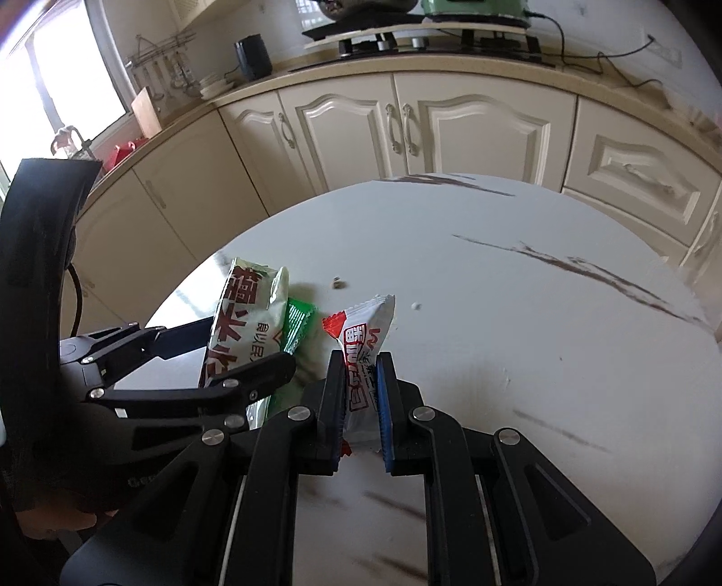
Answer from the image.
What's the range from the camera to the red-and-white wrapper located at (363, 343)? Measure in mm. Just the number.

110

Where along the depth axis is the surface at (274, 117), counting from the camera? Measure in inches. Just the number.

31.4

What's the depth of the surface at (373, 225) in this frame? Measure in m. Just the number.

0.228

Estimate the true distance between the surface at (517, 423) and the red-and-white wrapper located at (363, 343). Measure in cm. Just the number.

9.3

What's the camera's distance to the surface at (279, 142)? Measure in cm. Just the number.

89.0

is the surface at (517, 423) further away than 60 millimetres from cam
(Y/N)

Y

